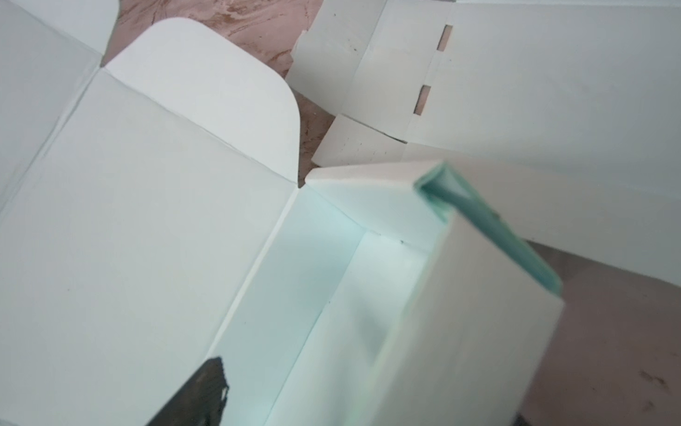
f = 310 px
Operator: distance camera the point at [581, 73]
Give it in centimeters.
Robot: 15.9 cm.
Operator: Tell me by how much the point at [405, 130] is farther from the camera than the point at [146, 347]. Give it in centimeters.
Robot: 4.3 cm.
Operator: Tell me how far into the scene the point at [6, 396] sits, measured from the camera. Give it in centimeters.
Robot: 13.3 cm.
